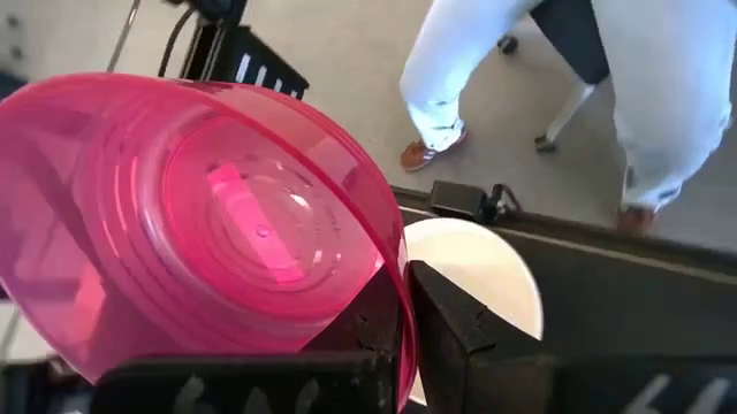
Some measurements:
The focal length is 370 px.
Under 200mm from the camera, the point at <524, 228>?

No.

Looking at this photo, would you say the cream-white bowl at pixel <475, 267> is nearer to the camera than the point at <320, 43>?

Yes.

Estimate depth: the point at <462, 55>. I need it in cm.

74.2cm or so.

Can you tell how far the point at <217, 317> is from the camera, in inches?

Maybe 5.7in.

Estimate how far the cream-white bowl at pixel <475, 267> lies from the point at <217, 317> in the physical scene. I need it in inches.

About 8.9in, straight-line.

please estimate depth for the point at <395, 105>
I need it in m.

Around 1.232m.

